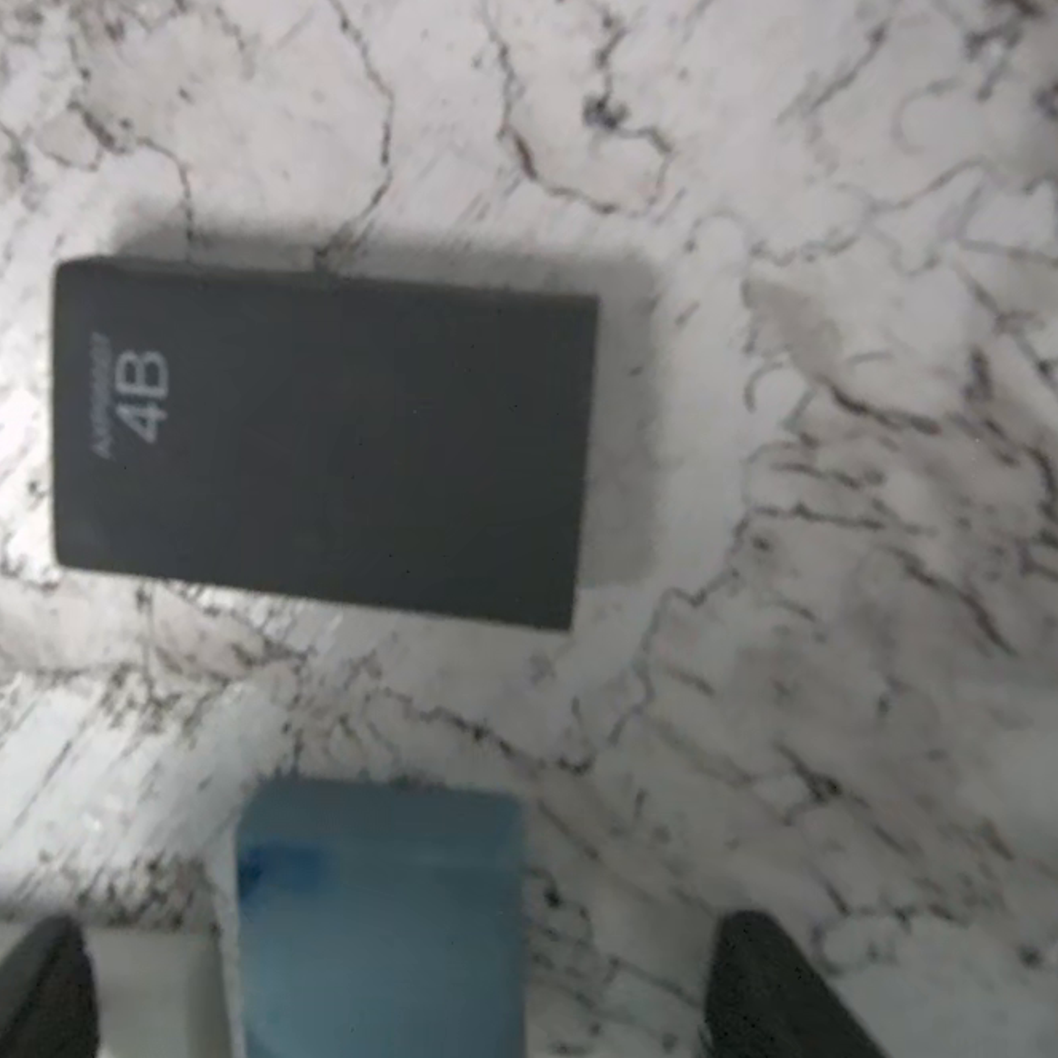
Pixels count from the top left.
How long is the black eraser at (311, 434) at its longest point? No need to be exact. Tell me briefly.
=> Around 2 inches, longest side.
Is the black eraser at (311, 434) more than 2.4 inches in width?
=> no
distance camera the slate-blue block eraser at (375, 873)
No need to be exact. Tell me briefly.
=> Maybe 4 inches.
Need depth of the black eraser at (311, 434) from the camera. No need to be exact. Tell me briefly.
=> Depth: 3 inches.
